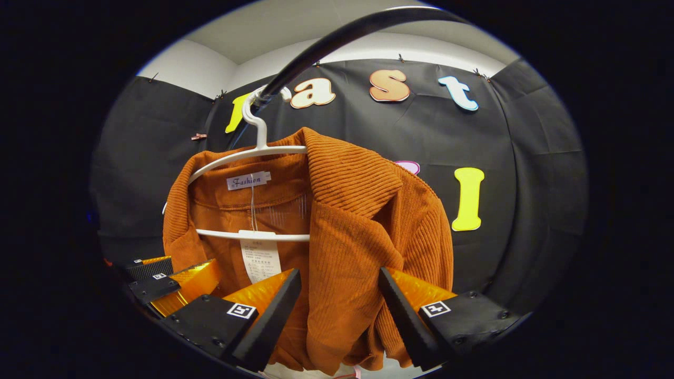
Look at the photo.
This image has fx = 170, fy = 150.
Is the rust-orange corduroy jacket at pixel x=363, y=221 at less than 8 centimeters from the camera? True or false?
false
What distance is the paper tag at pixel x=260, y=258 from the camera at? Answer in cm. Digits only.
15.8
Please verify whether the lens is less than 30 centimeters from the spot at pixel x=480, y=183. True or false?
false
Let me know the depth of the spot at pixel x=350, y=105. Answer in cm. Digits only.
64.3
Can you tell how far the spot at pixel x=339, y=206 is from the camera? Answer in cm. Digits only.
12.3
closest to cam between the spot at pixel x=284, y=134 and the spot at pixel x=417, y=189?
spot at pixel x=417, y=189
Looking at this photo, what's the depth of the spot at pixel x=427, y=172? Answer in cm. Digits only.
57.0
